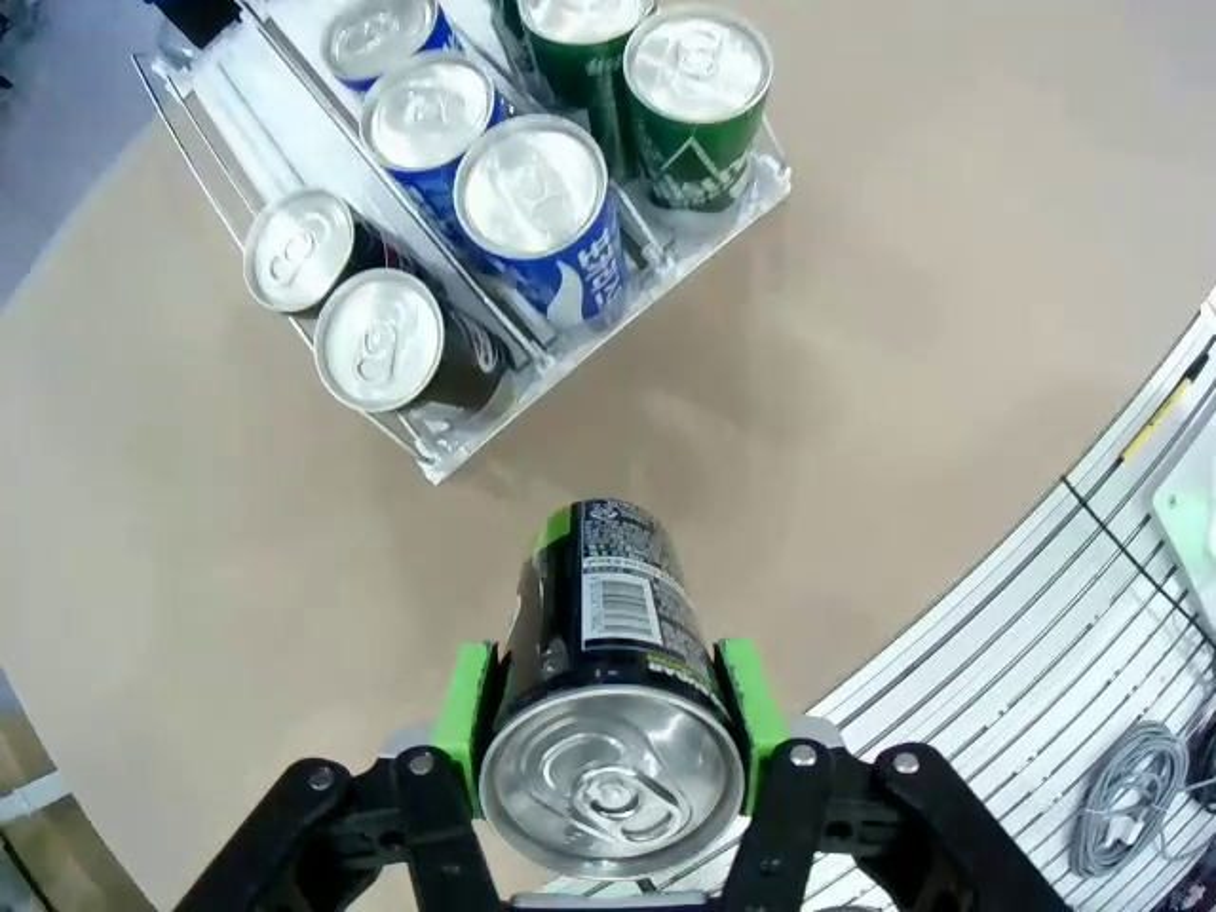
[request] width of the black can (centimetres)? Reply in plain English.
[reply] Somewhere near 4.7 centimeters.
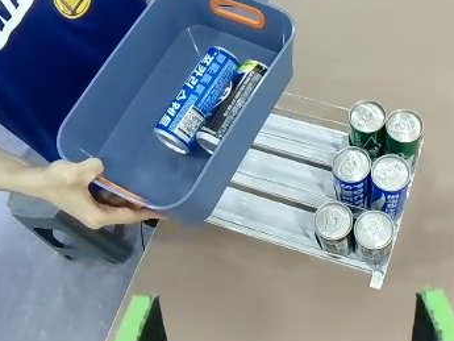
[request] width of the blue can @ (196, 98) (centimetres)? Reply in plain English.
[reply] Somewhere near 4.6 centimeters.
